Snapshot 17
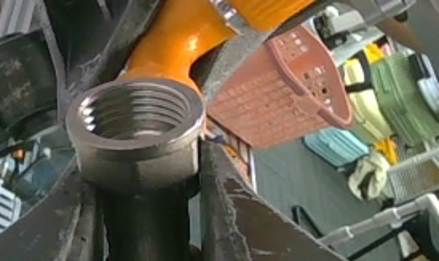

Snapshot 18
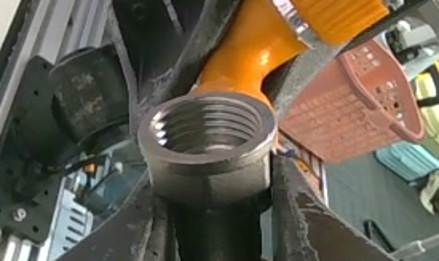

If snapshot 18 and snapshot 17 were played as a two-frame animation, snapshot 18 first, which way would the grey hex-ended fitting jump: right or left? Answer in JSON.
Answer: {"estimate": "left"}
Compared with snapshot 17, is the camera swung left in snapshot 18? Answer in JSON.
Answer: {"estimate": "yes"}
